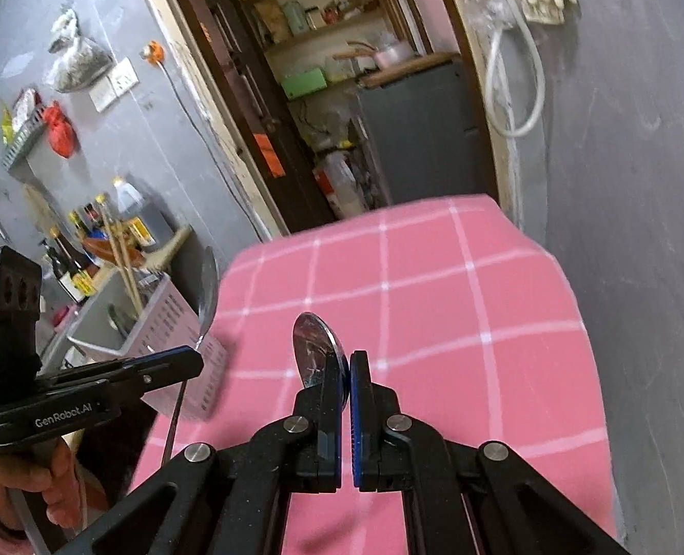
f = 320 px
the grey cabinet seen at 419,130 depth estimate - 106 cm
the surface at 136,378 depth estimate - 14 cm
the pale utensil basket seen at 168,315 distance from lens - 30 cm
depth reading for the surface at 532,453 - 17 cm
